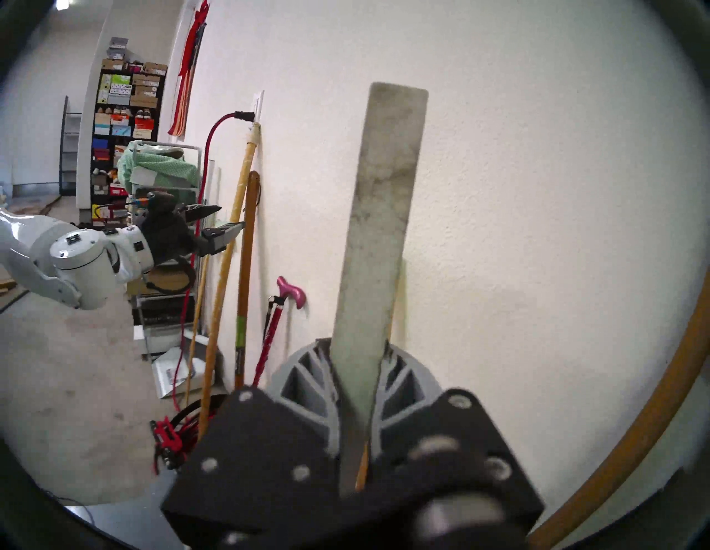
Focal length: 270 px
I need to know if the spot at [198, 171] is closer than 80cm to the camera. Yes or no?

no

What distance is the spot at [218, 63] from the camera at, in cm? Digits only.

104

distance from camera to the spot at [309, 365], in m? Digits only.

0.10

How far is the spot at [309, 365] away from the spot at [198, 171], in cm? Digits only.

130

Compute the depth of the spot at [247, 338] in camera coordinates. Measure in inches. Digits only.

36

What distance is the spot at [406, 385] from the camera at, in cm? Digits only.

9

